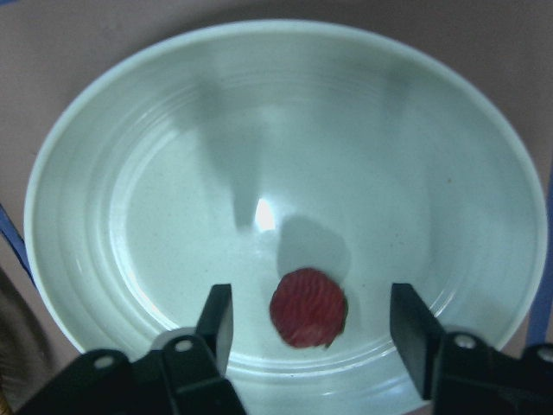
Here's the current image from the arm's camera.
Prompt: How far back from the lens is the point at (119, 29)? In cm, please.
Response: 13.6 cm.

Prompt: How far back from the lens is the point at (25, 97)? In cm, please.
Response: 15.0 cm.

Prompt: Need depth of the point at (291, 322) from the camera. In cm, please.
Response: 17.4 cm.

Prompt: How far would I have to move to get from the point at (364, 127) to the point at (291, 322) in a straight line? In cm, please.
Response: 8.8 cm.

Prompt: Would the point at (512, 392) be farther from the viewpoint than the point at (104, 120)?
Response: No.

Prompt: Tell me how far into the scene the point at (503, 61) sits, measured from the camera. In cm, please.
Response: 13.7 cm.

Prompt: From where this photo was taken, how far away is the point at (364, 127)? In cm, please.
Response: 14.2 cm.

